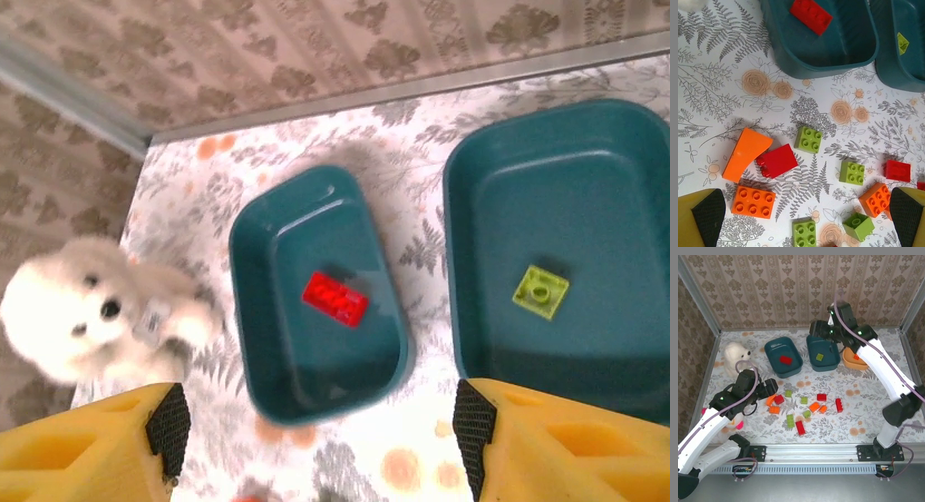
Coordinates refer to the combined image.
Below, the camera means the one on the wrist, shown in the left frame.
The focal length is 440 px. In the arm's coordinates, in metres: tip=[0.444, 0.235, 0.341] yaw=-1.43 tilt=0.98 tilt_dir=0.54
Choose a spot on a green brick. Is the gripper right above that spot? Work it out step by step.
Green brick: at (539, 289)
Where the gripper would land: (520, 422)
Offset right in the picture ~ 0.036 m
Offset up in the picture ~ 0.099 m
Picture right, in the arm's axes = (cos(yaw), sin(yaw)) = (cos(-1.43), sin(-1.43)) = (0.140, -0.990)
Picture up, in the arm's axes = (-sin(yaw), cos(yaw)) = (0.990, 0.140)
Move = offset right * picture right + offset up * picture up = 0.036 * (0.140, -0.990) + 0.099 * (0.990, 0.140) = (0.103, -0.022) m
New position = tip + move = (0.444, 0.235) + (0.103, -0.022) = (0.547, 0.213) m
Length of the move = sqrt(0.103**2 + (-0.022)**2) = 0.105 m
Lined up (within 0.02 m)? 0.105 >= 0.02, so no
